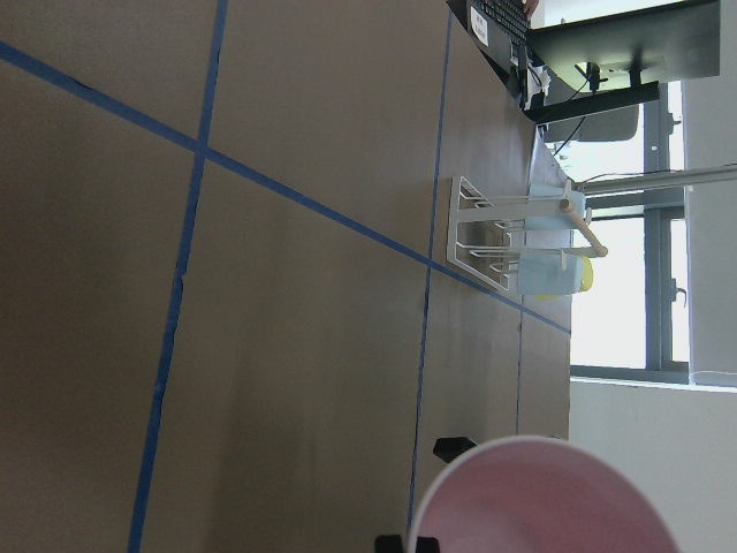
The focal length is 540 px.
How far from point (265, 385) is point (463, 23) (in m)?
0.80

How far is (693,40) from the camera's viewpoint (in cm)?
102.3

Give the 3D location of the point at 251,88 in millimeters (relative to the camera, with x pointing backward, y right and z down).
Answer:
(-469, -103, -168)

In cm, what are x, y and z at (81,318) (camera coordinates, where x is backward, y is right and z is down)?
(-34.1, -18.3, 2.5)

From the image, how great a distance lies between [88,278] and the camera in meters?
0.35

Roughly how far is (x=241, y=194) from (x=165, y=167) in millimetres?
75

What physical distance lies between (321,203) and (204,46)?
18.2 cm

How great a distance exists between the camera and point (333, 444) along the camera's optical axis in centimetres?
55.3

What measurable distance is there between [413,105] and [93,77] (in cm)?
44.5

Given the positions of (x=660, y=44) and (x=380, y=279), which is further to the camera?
(x=660, y=44)

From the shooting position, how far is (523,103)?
129.6cm

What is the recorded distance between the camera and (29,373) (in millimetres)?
314

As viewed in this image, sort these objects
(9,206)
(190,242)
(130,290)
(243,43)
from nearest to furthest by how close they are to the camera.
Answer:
(9,206) < (130,290) < (190,242) < (243,43)

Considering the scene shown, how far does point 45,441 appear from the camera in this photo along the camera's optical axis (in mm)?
321

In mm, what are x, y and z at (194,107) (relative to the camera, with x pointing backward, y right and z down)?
(-417, -136, -134)

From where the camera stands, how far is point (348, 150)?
0.59m

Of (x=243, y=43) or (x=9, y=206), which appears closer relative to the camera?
(x=9, y=206)

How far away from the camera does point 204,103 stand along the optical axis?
0.43 meters

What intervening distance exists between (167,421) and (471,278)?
57.2cm

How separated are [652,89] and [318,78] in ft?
2.99

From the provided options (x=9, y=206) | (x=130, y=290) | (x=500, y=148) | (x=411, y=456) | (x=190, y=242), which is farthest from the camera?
(x=500, y=148)

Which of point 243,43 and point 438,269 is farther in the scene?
point 438,269

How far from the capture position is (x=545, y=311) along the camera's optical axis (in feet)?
3.95
